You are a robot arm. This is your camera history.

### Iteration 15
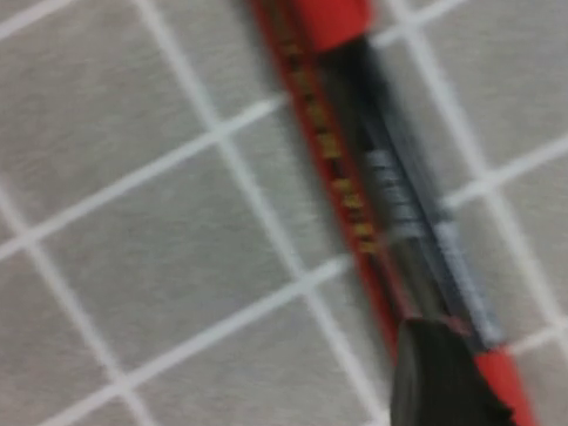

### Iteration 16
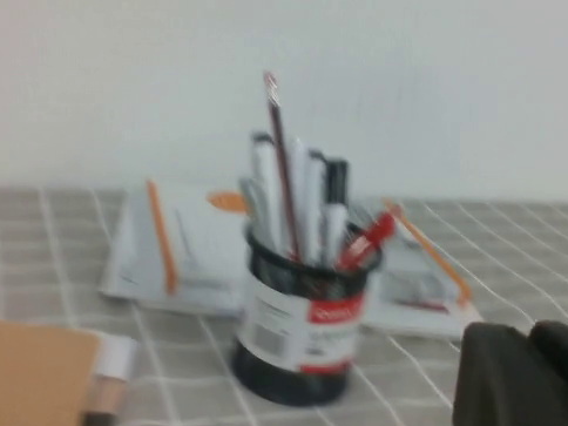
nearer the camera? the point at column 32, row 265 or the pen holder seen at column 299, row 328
the pen holder seen at column 299, row 328
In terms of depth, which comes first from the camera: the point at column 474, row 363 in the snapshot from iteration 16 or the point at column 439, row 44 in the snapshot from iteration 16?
the point at column 474, row 363 in the snapshot from iteration 16
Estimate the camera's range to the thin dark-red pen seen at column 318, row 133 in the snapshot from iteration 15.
about 15.4 cm
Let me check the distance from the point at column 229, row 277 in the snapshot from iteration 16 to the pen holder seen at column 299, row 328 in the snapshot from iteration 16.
about 13.2 cm
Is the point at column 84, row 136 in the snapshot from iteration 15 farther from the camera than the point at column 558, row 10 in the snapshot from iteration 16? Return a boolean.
false
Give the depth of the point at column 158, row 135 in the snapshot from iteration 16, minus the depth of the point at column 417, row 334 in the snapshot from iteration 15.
61.0 cm
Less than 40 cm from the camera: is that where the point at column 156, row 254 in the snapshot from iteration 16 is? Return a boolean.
false
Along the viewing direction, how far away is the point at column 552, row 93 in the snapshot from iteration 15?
about 16.2 cm
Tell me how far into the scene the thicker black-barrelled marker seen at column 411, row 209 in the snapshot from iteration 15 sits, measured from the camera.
about 15.7 cm
